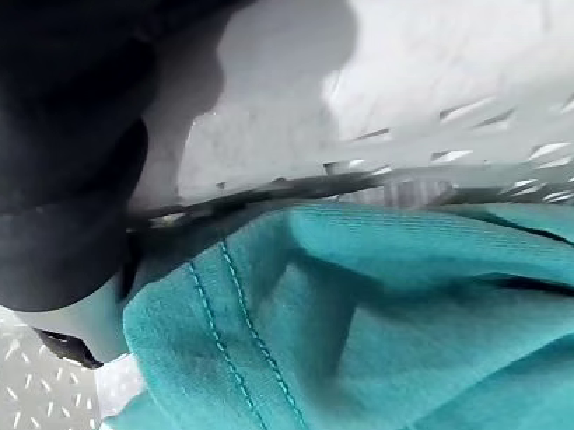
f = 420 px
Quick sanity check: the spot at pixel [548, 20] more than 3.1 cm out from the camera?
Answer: yes
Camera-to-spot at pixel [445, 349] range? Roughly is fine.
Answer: 8 cm from the camera.
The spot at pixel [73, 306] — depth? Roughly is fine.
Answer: The camera is 7 cm from the spot at pixel [73, 306].
